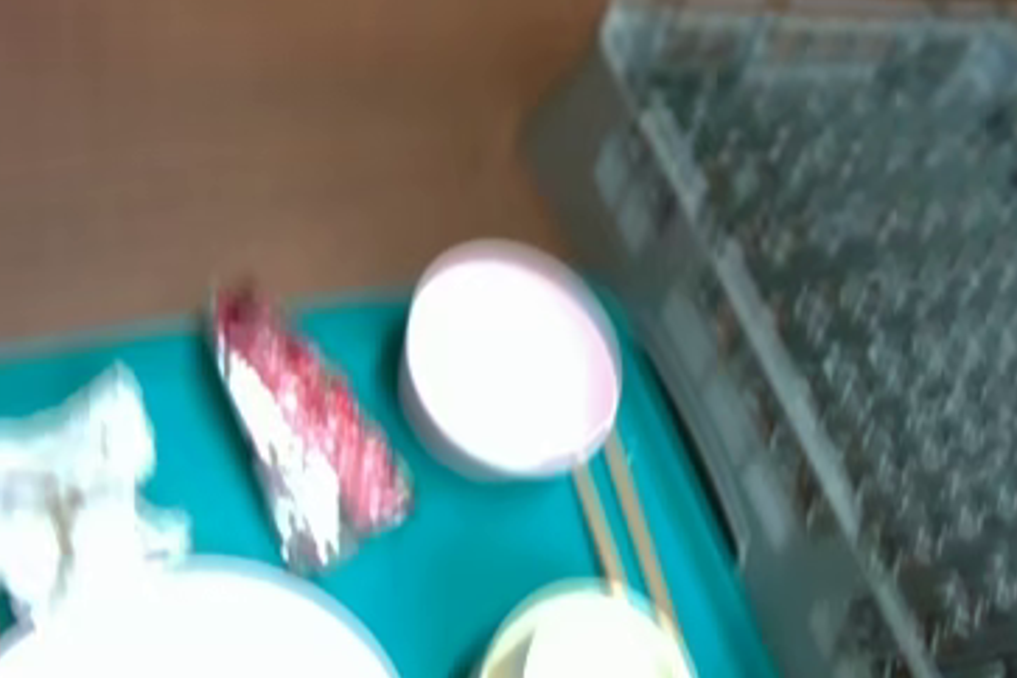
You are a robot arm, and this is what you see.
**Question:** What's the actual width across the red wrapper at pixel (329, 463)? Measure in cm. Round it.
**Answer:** 5 centimetres

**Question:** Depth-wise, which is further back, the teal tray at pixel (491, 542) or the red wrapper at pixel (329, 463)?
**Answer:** the teal tray

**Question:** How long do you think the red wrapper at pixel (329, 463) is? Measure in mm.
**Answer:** 111 millimetres

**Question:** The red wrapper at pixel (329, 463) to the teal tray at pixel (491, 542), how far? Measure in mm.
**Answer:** 103 millimetres

